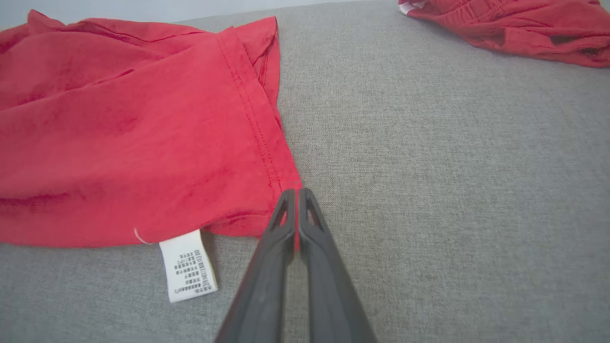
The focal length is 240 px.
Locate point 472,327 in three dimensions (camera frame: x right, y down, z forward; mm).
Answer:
(71, 58, 96)

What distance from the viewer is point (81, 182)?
0.456 ft

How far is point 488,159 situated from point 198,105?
0.196 meters

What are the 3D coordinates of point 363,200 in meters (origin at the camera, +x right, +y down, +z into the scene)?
(0.032, 0.006, 0.129)

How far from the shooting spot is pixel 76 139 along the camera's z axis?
16.3 cm

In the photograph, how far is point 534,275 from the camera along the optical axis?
0.102 metres

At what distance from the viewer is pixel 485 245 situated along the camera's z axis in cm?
11.1

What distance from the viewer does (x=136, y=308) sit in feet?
0.380

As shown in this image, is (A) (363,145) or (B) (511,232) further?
(A) (363,145)

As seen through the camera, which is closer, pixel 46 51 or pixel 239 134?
pixel 239 134

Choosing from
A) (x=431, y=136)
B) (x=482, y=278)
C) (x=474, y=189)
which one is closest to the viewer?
(x=482, y=278)

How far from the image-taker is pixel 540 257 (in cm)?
10.5

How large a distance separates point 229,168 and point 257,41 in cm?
14.1

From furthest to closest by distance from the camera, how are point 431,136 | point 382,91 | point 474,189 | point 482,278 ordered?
1. point 382,91
2. point 431,136
3. point 474,189
4. point 482,278

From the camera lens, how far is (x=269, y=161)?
0.141 m

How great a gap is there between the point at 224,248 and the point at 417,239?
0.329ft

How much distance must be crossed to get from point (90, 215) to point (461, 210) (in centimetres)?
21.1

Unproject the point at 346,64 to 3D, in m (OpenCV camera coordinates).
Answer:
(0.035, -0.108, 0.199)

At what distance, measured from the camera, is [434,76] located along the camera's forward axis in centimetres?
18.0

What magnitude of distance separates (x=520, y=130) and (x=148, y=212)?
0.231 meters

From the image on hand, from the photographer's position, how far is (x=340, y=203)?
130mm

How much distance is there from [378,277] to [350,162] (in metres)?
0.067

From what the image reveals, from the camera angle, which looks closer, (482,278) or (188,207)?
(482,278)
